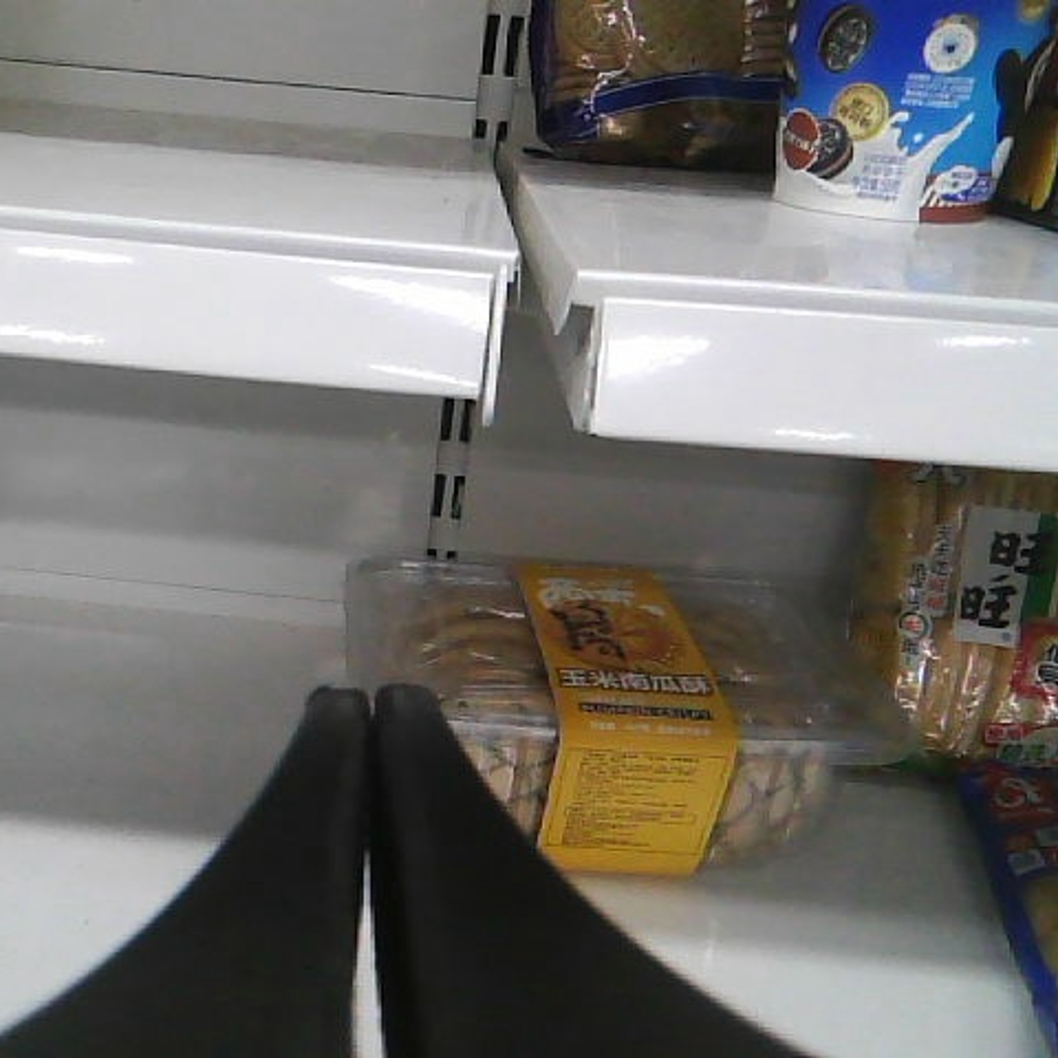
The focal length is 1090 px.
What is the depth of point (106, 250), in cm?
24.8
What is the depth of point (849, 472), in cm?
61.4
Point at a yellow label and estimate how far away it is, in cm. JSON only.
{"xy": [646, 748], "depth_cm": 44.2}
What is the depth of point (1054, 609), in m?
0.556
